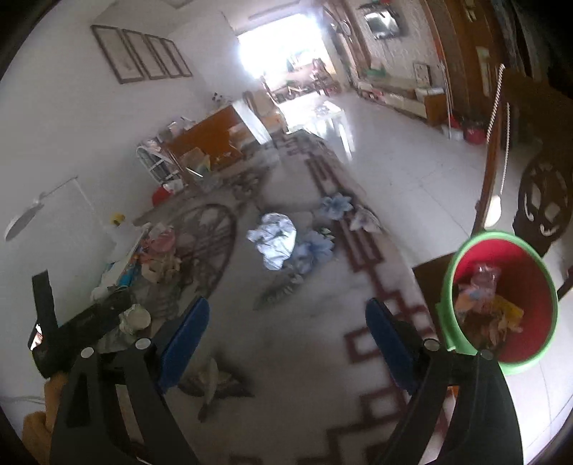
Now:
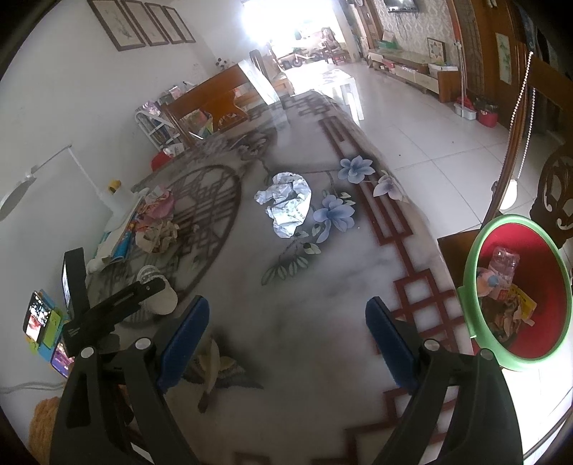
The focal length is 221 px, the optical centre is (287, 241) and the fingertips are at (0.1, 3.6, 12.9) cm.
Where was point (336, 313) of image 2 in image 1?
[316, 330]
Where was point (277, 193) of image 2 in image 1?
[266, 232]
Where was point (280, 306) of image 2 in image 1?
[269, 327]
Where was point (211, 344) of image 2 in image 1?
[210, 362]
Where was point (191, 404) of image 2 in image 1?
[192, 414]
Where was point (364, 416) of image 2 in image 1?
[343, 418]
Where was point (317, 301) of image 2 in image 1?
[300, 321]
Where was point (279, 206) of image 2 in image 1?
[268, 243]
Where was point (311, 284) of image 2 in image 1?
[295, 308]
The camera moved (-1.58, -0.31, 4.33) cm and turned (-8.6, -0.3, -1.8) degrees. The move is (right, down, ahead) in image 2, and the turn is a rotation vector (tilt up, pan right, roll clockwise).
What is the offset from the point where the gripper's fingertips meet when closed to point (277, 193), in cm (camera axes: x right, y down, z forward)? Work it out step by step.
Same point in image 1: (266, 232)
Lens distortion: small
Corrected for the turn = (266, 232) rotated by (8.6, 0.3, 1.8) degrees = (268, 198)
Shift in x = 268 - 277 = -9 px, too small to triangulate
Depth by eye ≈ 26.0 cm
Right of the camera = (x - centre x) · depth / focal length = (277 - 287) · 26.0 / 221 = -1.2 cm
Down from the camera = (y - centre y) · depth / focal length = (193 - 241) · 26.0 / 221 = -5.6 cm
Offset = (right, down, depth) - fingertips = (-1.2, -5.6, 26.0) - (0.1, 3.6, 12.9) = (-1.3, -9.2, 13.1) cm
Is that point where the fingertips would close? no
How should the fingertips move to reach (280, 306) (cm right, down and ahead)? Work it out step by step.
Same point in image 1: (269, 327)
Lens distortion: too large to triangulate
Depth by eye ≈ 22.8 cm
Right of the camera ≈ -0.6 cm
Down from the camera ≈ 6.9 cm
Offset = (right, down, depth) - fingertips = (-0.6, 6.9, 22.8) - (0.1, 3.6, 12.9) = (-0.7, 3.3, 9.9) cm
Is that point where the fingertips would close? no
